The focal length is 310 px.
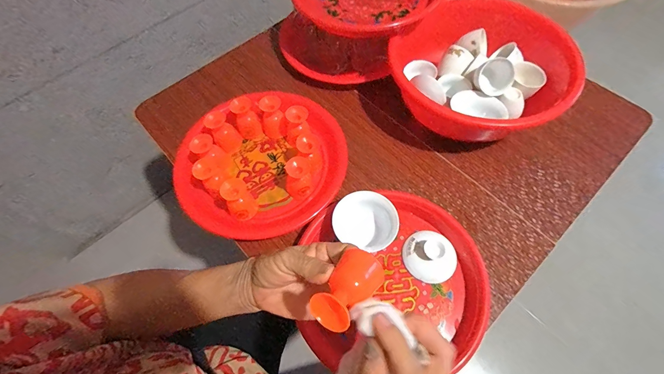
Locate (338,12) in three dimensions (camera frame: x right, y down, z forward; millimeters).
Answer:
(12, -297, 540)

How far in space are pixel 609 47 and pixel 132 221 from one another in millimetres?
2442

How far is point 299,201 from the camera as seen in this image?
1.567ft

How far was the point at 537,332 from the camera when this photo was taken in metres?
0.885

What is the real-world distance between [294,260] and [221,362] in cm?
27.4

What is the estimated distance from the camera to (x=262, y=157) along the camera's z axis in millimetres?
513

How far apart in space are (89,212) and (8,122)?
37.0cm

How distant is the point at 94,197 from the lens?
3.161 feet

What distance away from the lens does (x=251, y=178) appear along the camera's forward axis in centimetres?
49.8

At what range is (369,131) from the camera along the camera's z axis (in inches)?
21.38

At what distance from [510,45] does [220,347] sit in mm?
683

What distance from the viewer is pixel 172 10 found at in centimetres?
77.1

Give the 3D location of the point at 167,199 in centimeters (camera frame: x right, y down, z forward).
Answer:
(-57.8, 4.3, 111.5)

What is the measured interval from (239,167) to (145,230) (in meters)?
0.822

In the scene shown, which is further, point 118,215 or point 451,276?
point 118,215

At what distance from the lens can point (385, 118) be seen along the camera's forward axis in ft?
1.793

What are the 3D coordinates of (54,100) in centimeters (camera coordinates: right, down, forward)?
(-62.4, -19.5, 71.8)

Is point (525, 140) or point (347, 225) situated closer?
point (347, 225)

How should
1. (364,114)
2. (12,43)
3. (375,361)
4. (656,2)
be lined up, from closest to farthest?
(375,361) < (364,114) < (12,43) < (656,2)

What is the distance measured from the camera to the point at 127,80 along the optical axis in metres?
0.802

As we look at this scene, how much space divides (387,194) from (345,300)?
22.8cm

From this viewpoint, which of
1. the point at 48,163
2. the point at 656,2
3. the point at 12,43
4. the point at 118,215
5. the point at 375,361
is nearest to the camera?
the point at 375,361

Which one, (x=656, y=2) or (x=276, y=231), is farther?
(x=656, y=2)
